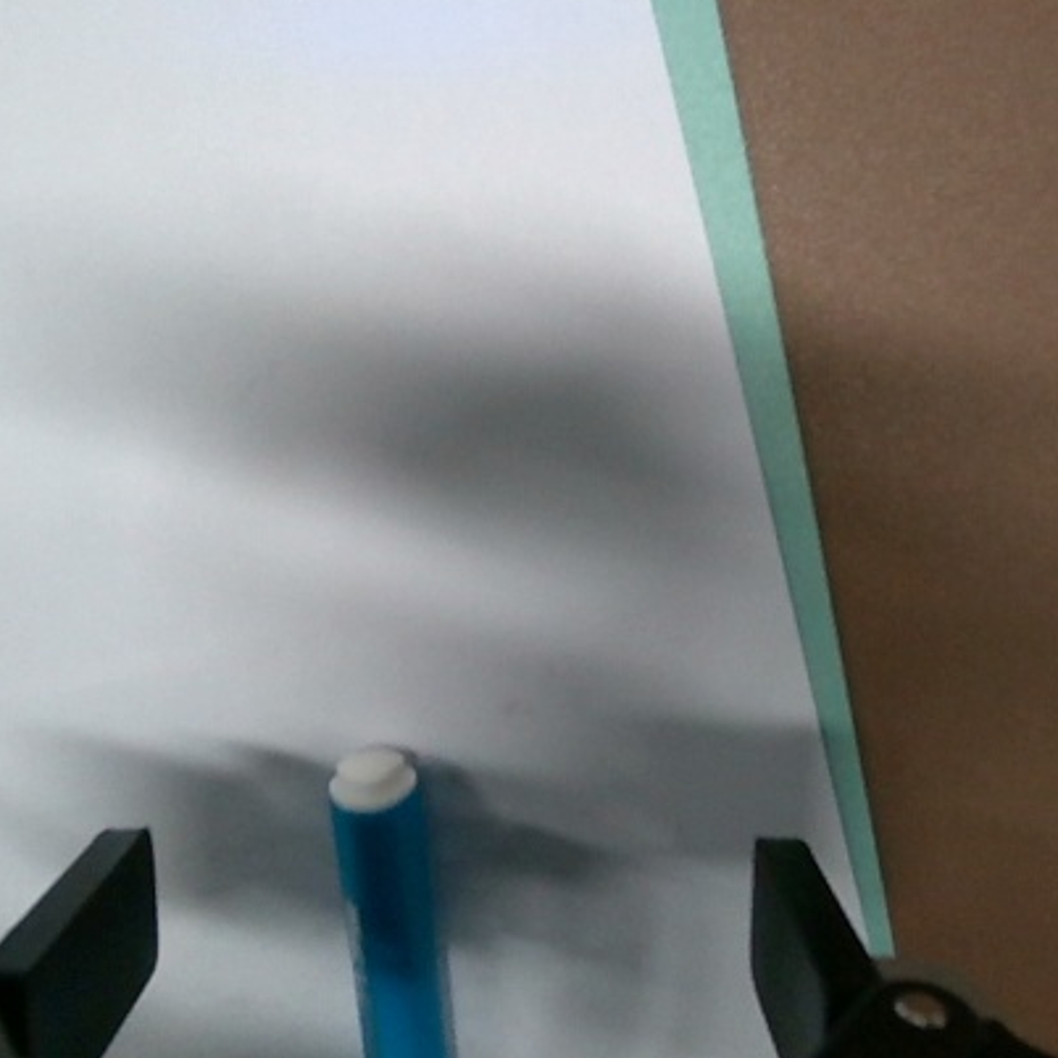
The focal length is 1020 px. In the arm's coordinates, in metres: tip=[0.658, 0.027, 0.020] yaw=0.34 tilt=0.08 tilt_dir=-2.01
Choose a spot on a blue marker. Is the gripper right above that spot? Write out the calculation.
Blue marker: at (393, 948)
Where the gripper would land: (477, 797)
Gap right in the picture ≈ -0.014 m
Gap up in the picture ≈ -0.024 m
Picture right, in the arm's axes = (cos(yaw), sin(yaw)) = (cos(0.34), sin(0.34)) = (0.943, 0.333)
Picture up, in the arm's axes = (-sin(yaw), cos(yaw)) = (-0.333, 0.943)
Move = gap right * picture right + gap up * picture up = -0.014 * (0.943, 0.333) + (-0.024) * (-0.333, 0.943) = (-0.005, -0.027) m
Target = tip + move = (0.658, 0.027) + (-0.005, -0.027) = (0.653, 0.000) m
Length of the move = sqrt((-0.005)^2 + (-0.027)^2) = 0.027 m
Lined up (within 0.02 m)? 0.027 >= 0.02, so no
